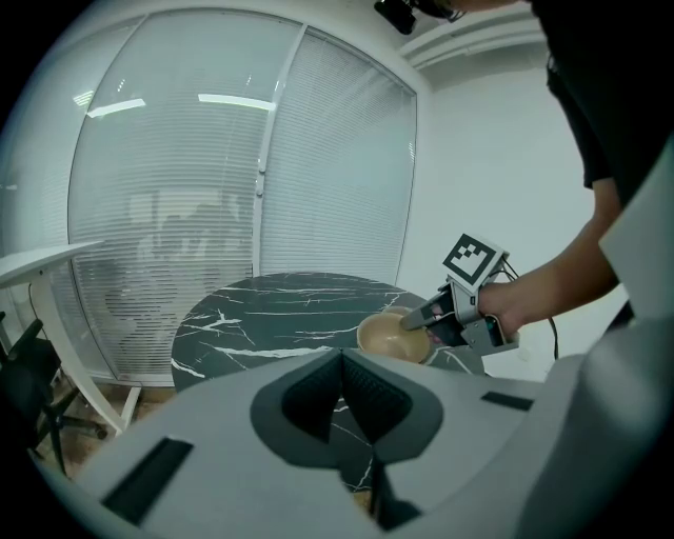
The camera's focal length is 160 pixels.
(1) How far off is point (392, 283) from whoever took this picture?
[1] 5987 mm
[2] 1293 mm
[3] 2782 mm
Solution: [2]
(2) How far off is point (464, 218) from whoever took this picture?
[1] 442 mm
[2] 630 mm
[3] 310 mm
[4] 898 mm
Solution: [4]
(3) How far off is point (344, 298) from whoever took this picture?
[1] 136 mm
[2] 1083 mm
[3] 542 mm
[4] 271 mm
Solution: [3]
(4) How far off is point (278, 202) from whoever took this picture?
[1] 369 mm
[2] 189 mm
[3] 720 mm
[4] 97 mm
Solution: [3]
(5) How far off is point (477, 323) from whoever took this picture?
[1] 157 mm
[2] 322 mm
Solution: [1]
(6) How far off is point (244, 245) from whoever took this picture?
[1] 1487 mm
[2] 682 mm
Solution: [2]
